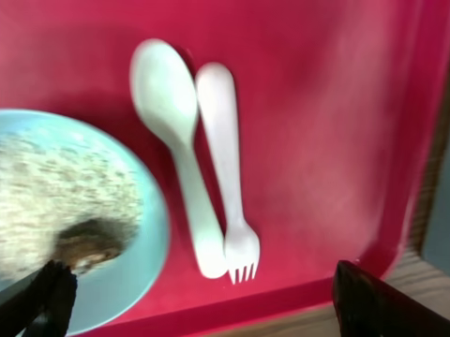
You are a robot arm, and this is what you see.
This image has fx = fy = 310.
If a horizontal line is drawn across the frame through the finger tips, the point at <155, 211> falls above it.
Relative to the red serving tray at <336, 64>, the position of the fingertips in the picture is lower.
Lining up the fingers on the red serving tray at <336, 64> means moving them 0.080 m right and 0.049 m up.
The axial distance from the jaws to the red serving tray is 0.121 m.
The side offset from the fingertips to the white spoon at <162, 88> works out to 0.021 m left.
